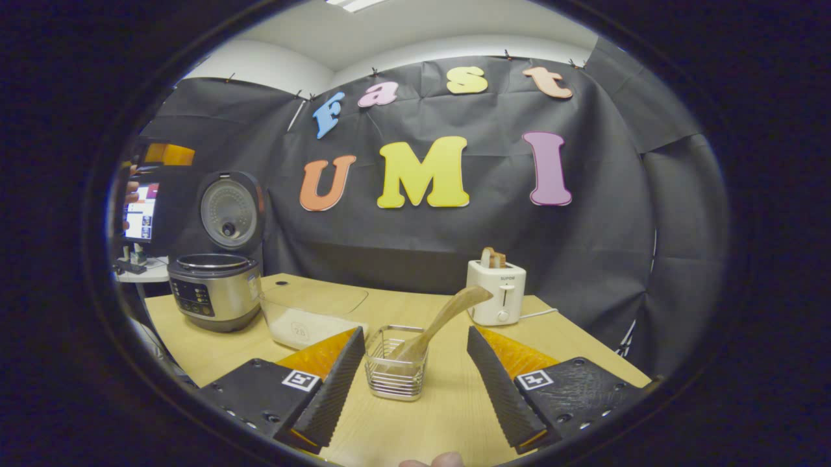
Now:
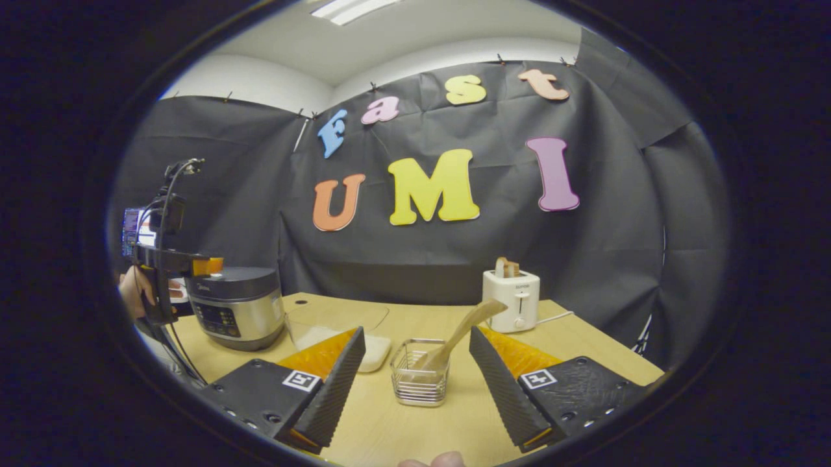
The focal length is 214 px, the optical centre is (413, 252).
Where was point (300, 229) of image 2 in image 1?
[286, 208]
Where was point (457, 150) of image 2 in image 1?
[452, 137]
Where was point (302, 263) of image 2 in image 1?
[285, 242]
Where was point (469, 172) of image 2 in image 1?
[461, 159]
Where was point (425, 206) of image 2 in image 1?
[414, 191]
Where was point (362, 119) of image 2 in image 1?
[359, 102]
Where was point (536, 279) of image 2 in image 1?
[522, 272]
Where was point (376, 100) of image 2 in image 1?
[375, 84]
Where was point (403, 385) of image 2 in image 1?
[377, 376]
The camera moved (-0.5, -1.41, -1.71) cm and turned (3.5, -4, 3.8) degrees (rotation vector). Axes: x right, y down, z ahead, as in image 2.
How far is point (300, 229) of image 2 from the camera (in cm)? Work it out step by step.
Match in image 1: (286, 208)
Lens distortion: too large to triangulate
Depth by eye ≈ 103.1 cm
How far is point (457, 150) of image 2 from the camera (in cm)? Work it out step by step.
Match in image 1: (452, 137)
Lens distortion: too large to triangulate
Depth by eye ≈ 72.5 cm
